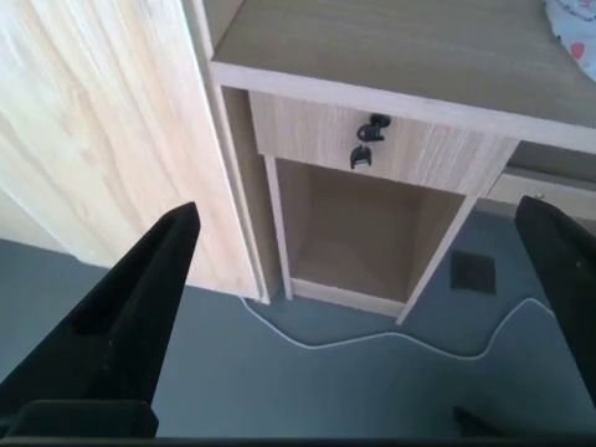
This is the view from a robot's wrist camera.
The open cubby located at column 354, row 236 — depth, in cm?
About 94.4 cm.

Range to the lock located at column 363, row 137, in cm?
About 42.4 cm.

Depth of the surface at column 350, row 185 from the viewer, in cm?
About 102.0 cm from the camera.

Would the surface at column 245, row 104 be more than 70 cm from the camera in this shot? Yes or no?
No

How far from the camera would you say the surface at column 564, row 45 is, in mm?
That's 410 mm.

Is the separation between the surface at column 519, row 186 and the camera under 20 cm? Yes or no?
No

